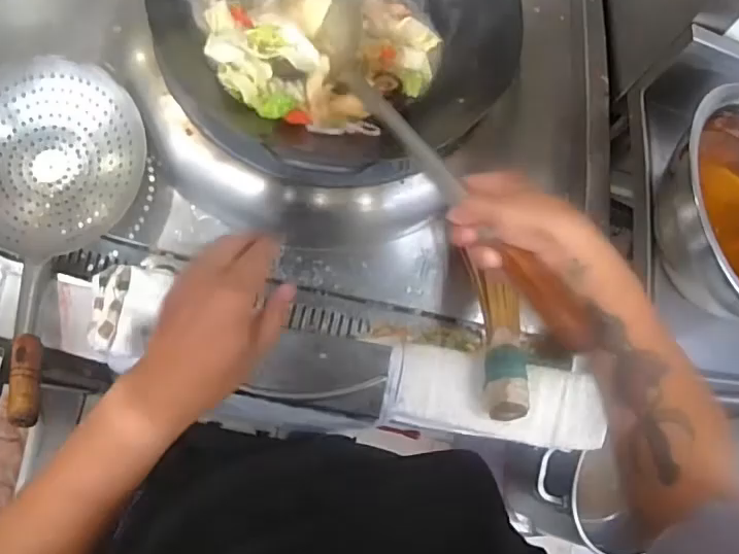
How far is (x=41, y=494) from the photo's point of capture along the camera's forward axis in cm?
36.3

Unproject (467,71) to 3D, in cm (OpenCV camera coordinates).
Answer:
(12.0, -23.5, 71.5)

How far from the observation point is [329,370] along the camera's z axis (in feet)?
2.318

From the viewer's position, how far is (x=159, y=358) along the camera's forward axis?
16.10 inches

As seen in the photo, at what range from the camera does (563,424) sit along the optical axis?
759 millimetres

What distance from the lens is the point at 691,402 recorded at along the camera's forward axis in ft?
1.369

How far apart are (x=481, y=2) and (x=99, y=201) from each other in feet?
1.720

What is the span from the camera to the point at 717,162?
0.760 metres

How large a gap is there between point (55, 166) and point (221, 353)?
460 mm

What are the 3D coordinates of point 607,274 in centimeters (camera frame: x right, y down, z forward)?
(17.7, 0.4, 45.3)

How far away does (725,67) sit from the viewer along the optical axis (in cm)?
72.8

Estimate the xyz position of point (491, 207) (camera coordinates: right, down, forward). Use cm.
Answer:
(9.5, -5.2, 48.9)

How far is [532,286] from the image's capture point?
47.8 cm

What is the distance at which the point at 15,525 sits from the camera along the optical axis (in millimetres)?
351
